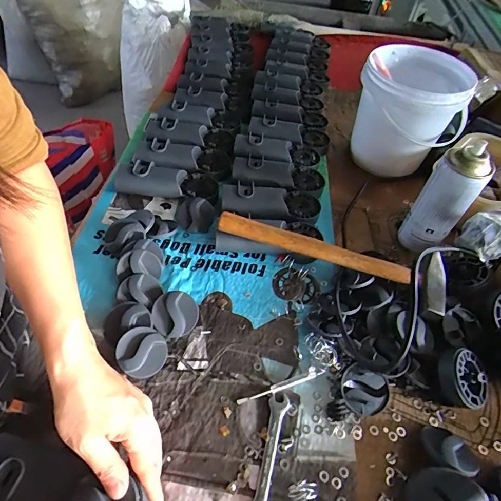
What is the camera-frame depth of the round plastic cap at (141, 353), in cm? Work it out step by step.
Edge pixels: (115, 353), (167, 353)
True size across the view ≈ 6.2 cm
Size in pixels = 167 − 115 = 52 px
Focal length ≈ 350 px
Distance from the camera = focal length × true size ÷ size in pixels = 350 × 6.2 ÷ 52 = 41.7 cm
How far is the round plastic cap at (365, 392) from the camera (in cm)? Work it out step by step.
Edge pixels: (358, 364), (358, 416)
True size across the view ≈ 6.0 cm
Size in pixels = 416 − 364 = 52 px
Distance from the camera = focal length × true size ÷ size in pixels = 350 × 6.0 ÷ 52 = 40.4 cm
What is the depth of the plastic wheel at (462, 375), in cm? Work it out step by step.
Edge pixels: (463, 347), (463, 408)
True size across the view ≈ 7.0 cm
Size in pixels = 408 − 347 = 61 px
Distance from the camera = focal length × true size ÷ size in pixels = 350 × 7.0 ÷ 61 = 40.2 cm
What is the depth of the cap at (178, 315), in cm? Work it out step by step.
Edge pixels: (175, 290), (175, 338)
True size across the view ≈ 6.0 cm
Size in pixels = 338 − 290 = 48 px
Distance from the camera = focal length × true size ÷ size in pixels = 350 × 6.0 ÷ 48 = 43.8 cm
